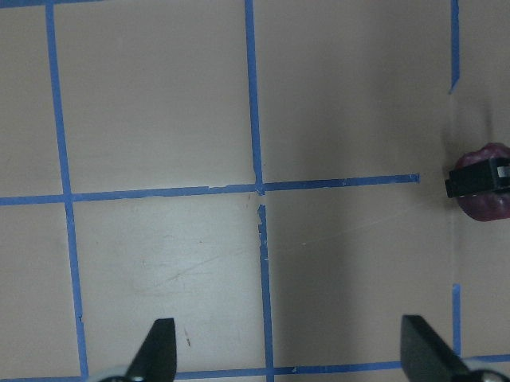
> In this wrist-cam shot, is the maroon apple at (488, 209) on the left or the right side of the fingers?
right
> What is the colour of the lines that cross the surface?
The lines are blue.
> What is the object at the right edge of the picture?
It is a rounded, dark red object, resembling an apple, with a black piece across it.
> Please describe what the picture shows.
The picture shows a pale surface divided by a grid of blue lines, with a rounded dark red object crossed by a black piece at the right edge and dark gripper fingers at the bottom.
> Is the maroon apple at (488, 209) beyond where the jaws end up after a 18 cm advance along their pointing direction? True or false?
True
